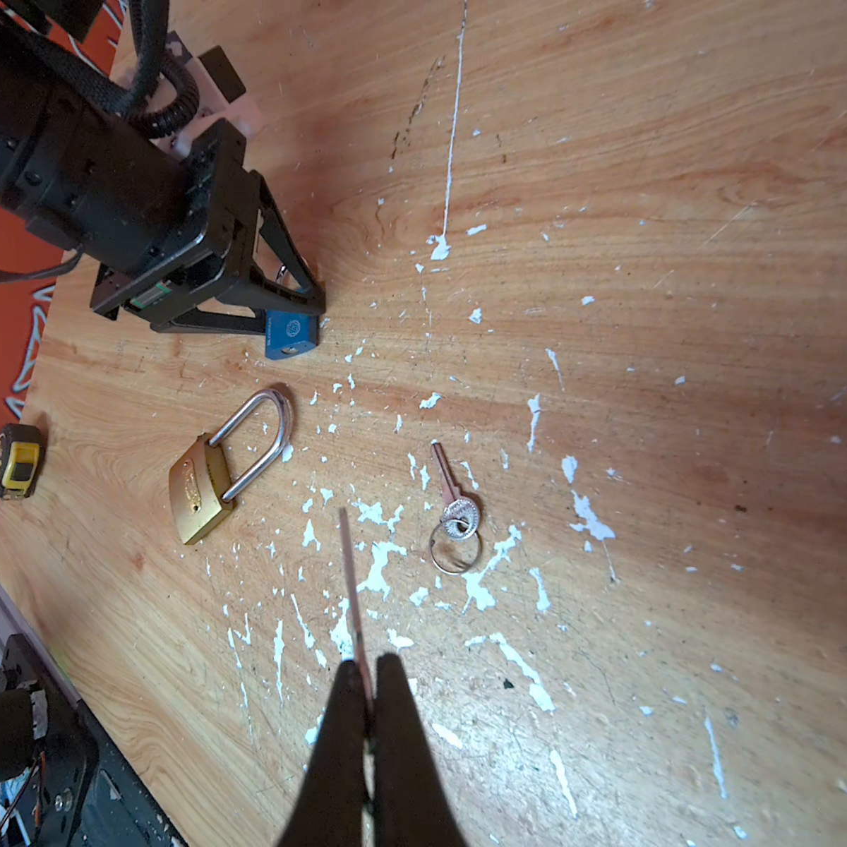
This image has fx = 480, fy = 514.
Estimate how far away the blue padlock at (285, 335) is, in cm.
30.5
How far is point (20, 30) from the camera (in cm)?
16.8
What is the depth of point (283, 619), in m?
0.270
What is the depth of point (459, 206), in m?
0.248
